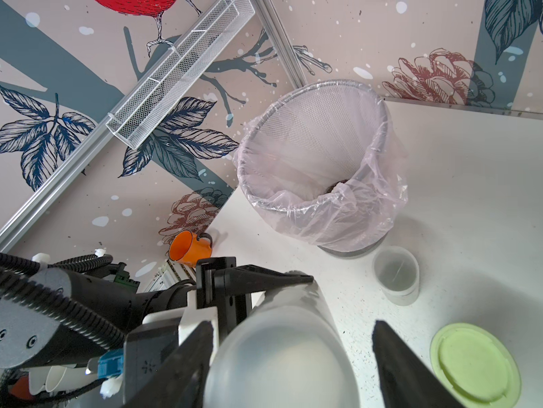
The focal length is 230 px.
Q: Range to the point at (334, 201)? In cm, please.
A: Approx. 26.7 cm.
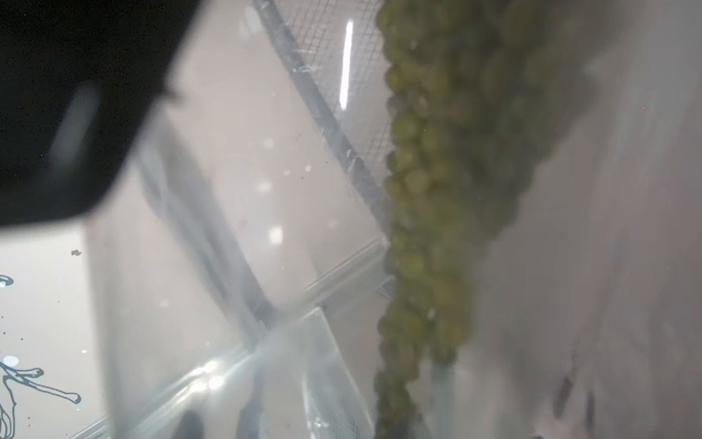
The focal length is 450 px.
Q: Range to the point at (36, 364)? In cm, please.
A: Approx. 53.4 cm.
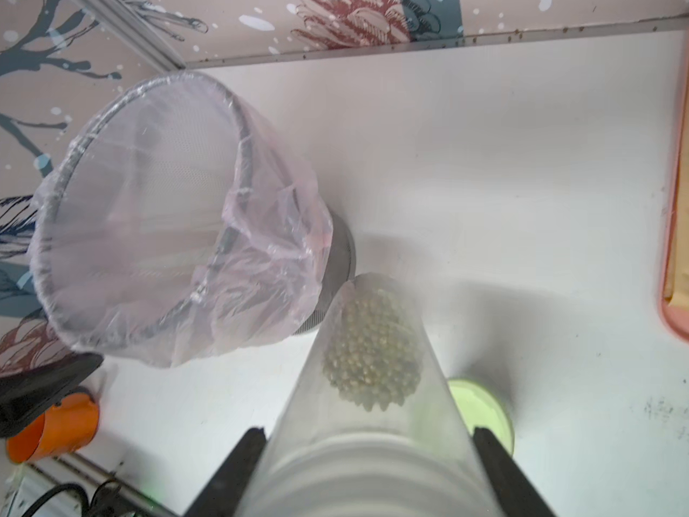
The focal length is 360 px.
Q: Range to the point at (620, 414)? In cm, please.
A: Approx. 35.9 cm.
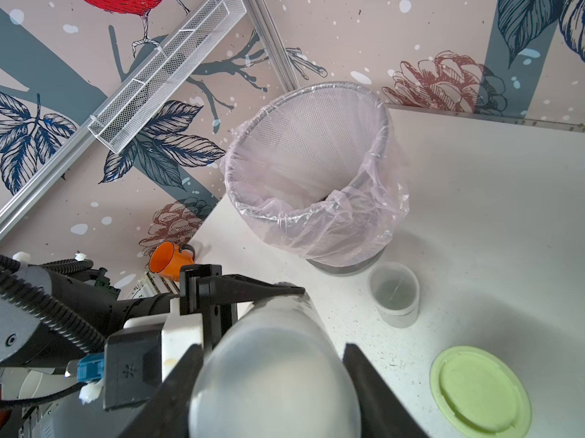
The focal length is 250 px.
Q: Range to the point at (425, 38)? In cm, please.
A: Approx. 54.6 cm.
